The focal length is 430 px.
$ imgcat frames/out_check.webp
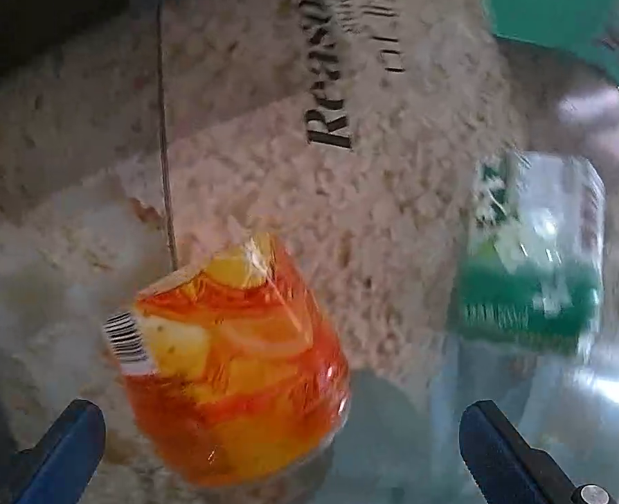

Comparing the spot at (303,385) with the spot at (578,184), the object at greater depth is the spot at (578,184).
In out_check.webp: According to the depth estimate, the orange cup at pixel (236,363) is 9.7 centimetres from the camera.
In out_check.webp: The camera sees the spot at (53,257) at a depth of 13.8 centimetres.
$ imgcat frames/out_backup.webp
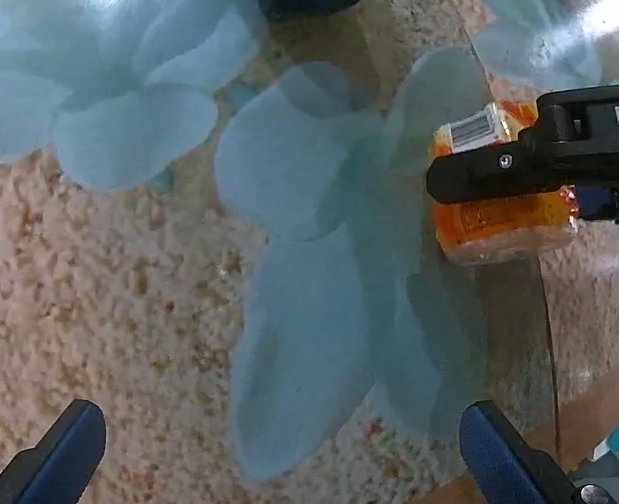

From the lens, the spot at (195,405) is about 16.1 centimetres away.
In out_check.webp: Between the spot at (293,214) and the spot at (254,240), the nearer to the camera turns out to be the spot at (254,240).
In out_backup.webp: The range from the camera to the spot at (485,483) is 8.9 centimetres.
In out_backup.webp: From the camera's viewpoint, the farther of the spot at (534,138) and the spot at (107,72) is the spot at (107,72).
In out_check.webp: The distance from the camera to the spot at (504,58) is 20.8 centimetres.
